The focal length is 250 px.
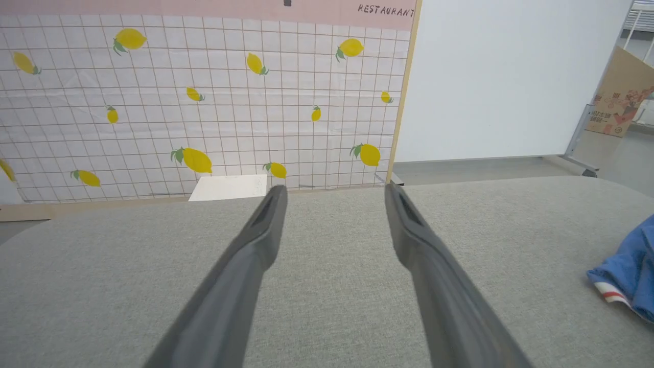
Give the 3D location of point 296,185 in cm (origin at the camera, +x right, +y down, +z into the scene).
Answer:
(-9.9, 3.4, 84.9)

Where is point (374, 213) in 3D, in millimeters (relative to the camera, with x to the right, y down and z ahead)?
(62, 48, 322)

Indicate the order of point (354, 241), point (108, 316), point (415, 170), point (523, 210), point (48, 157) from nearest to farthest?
point (108, 316)
point (354, 241)
point (523, 210)
point (48, 157)
point (415, 170)

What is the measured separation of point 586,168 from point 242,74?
5.092ft

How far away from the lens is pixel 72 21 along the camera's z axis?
0.538 metres

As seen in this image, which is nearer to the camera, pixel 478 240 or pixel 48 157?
pixel 478 240

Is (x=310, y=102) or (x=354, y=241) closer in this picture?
(x=354, y=241)

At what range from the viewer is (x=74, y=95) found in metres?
0.610

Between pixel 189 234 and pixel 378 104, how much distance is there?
0.644m

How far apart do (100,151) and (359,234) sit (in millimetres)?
791

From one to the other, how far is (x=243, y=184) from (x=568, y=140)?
59.91 inches

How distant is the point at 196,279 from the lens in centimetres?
22.4

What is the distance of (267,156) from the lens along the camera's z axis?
0.783 metres

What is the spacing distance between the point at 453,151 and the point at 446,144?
0.172 feet

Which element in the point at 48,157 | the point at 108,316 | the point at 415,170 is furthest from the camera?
the point at 415,170

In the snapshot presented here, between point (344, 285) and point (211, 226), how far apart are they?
0.548ft

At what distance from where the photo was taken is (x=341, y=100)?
73.9cm

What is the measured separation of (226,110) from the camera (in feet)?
2.284

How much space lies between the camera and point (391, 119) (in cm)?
79.5

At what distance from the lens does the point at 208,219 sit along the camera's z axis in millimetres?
303

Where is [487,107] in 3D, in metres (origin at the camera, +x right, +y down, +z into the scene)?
(0.667, -0.282, 1.020)

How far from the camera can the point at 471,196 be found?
37.6 cm
